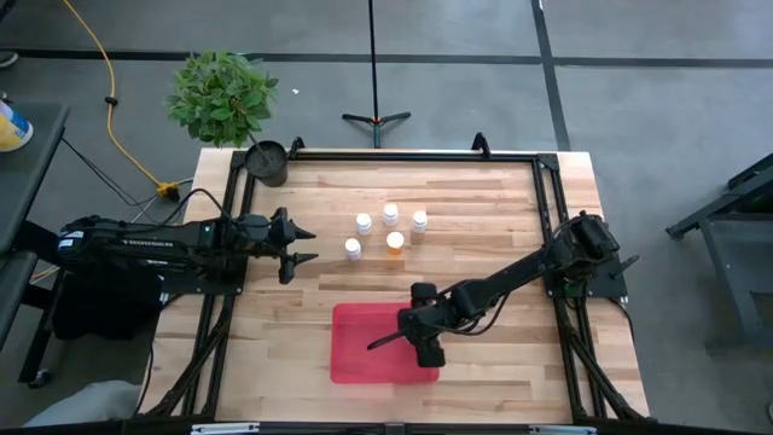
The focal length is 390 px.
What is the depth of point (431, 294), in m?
0.89
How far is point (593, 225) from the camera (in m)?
0.67
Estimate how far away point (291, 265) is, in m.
0.86
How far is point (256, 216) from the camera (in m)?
0.80
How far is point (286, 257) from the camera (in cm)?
87.8
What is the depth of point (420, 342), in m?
0.86
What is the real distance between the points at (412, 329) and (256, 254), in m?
0.39
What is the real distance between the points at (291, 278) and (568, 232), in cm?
57.2
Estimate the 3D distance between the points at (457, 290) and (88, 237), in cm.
74.8
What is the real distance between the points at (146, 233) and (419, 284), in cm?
58.3
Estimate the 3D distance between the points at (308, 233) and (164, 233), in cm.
31.1
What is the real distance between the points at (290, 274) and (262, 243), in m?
0.09
